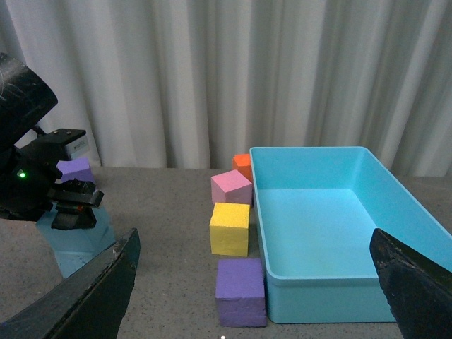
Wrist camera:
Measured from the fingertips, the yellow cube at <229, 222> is 34 cm away.
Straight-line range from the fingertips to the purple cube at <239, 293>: 26 cm.
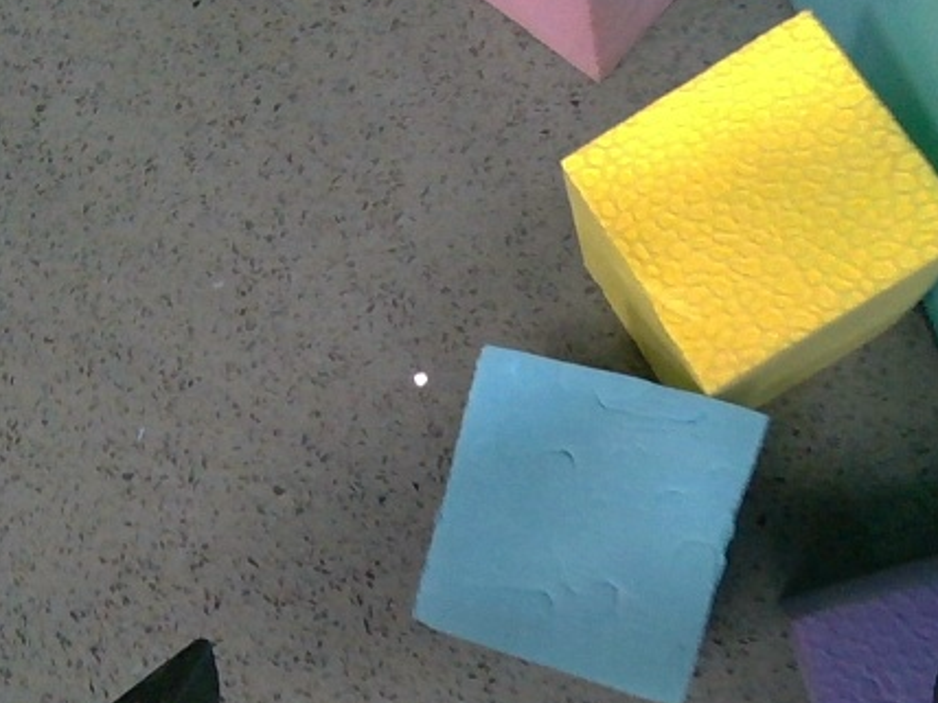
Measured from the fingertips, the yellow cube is 11 cm away.
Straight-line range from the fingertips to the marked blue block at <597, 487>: 8 cm.
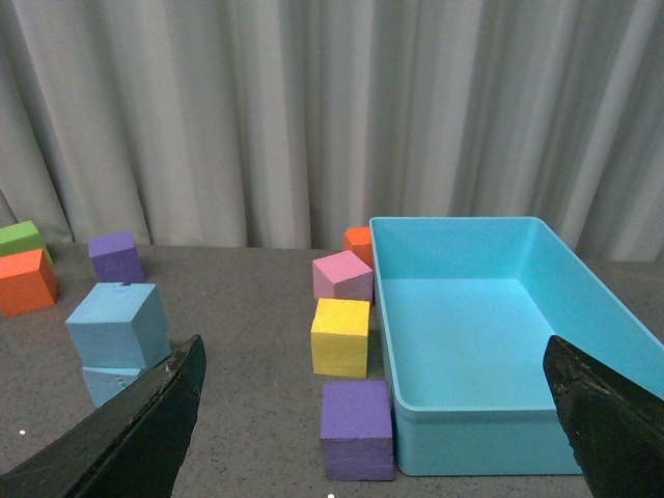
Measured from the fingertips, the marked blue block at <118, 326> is 34 cm away.
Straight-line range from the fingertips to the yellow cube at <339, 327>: 34 cm.
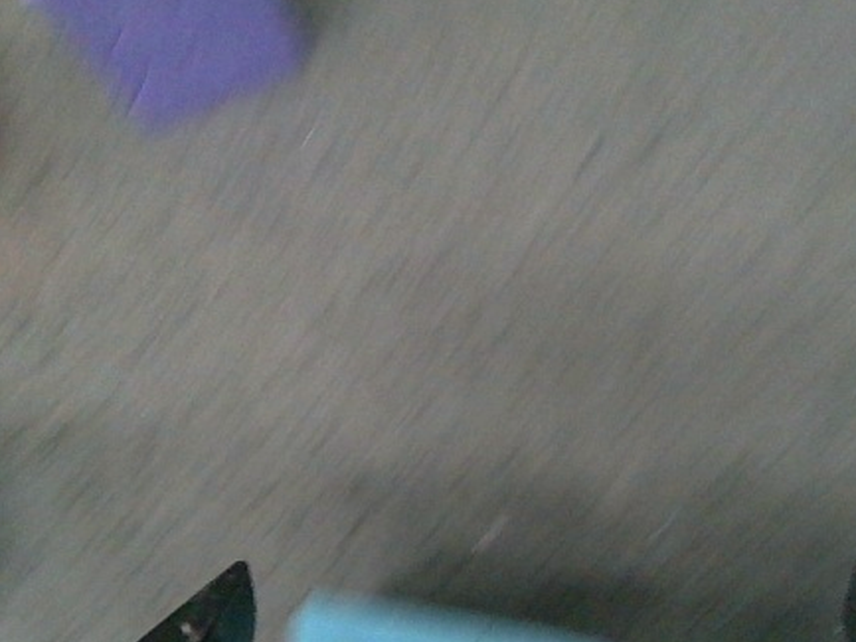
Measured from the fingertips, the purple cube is 21 cm away.
